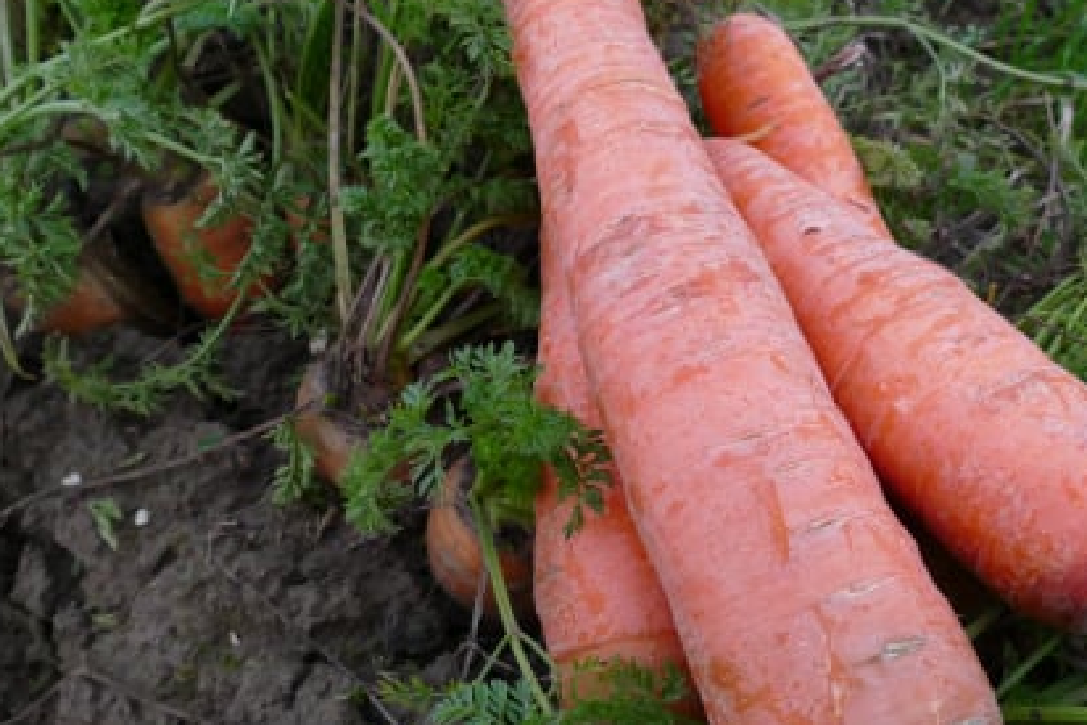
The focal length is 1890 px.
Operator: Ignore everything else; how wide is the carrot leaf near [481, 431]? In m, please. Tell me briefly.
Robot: The span of the carrot leaf near [481, 431] from edge to edge is 0.049 metres.
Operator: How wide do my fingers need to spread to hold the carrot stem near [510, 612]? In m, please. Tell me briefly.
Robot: The breadth of the carrot stem near [510, 612] is about 0.005 metres.
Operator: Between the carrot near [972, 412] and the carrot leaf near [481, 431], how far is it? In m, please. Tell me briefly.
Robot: Straight-line distance, the carrot leaf near [481, 431] to the carrot near [972, 412]: 0.136 metres.
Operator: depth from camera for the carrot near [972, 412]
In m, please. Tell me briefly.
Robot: Relative to the camera, the carrot near [972, 412] sits at a depth of 0.518 metres.
